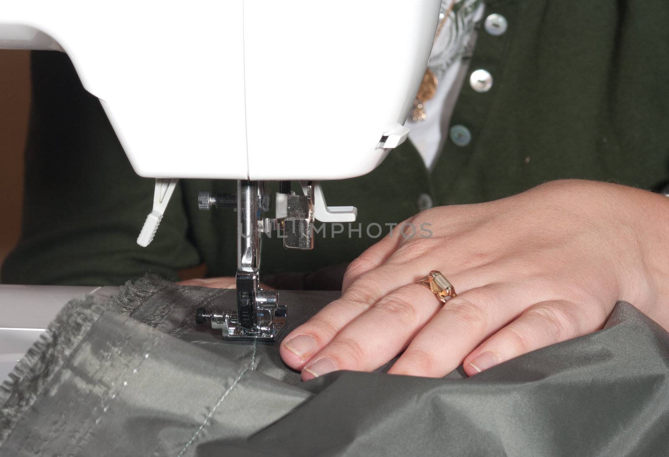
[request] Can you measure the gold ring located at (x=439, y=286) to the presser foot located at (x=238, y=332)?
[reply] I'd say 7.8cm.
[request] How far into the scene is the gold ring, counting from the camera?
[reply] It's 36.9cm away.
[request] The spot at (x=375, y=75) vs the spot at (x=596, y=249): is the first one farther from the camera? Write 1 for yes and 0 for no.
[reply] 0
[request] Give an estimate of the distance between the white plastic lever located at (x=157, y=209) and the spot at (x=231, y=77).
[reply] My estimate is 6.4cm.
